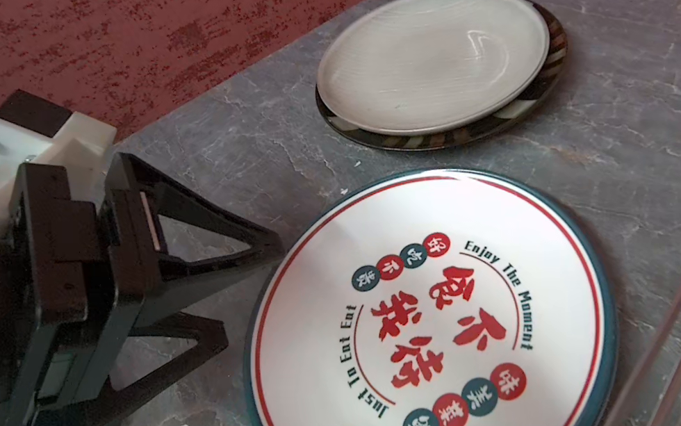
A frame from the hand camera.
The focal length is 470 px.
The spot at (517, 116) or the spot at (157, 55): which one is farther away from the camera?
spot at (157, 55)
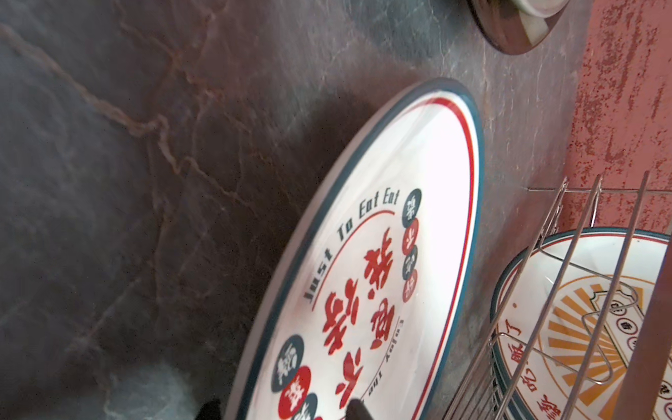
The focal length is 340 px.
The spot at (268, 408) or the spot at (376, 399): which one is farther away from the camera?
spot at (376, 399)
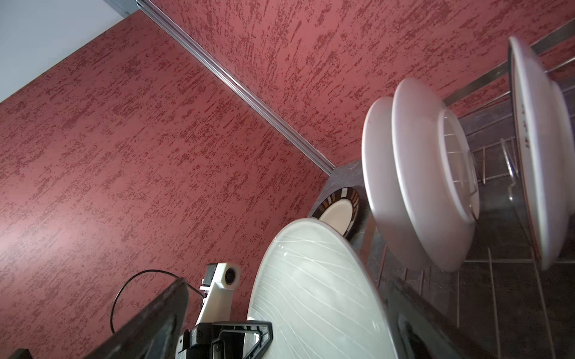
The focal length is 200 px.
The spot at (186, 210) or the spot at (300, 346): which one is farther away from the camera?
spot at (186, 210)
